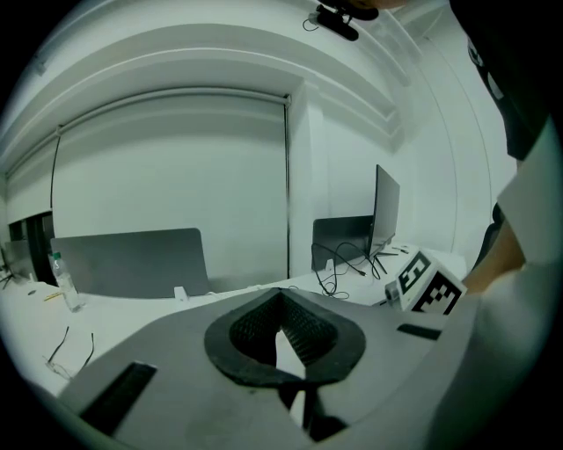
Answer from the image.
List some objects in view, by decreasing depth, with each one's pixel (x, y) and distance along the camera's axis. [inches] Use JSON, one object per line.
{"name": "black computer monitor", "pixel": [386, 205], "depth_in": 20.3}
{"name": "black cable", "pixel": [329, 286], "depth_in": 18.6}

